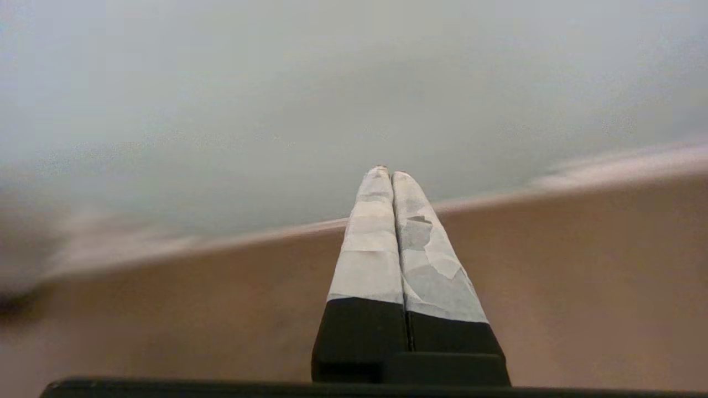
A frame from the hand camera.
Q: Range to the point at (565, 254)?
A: I'd estimate 925 millimetres.
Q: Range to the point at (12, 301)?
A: I'd estimate 930 millimetres.
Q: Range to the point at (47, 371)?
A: I'd estimate 933 millimetres.
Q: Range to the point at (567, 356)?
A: I'd estimate 850 millimetres.
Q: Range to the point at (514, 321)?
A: I'd estimate 884 millimetres.
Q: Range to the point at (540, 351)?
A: I'd estimate 859 millimetres.
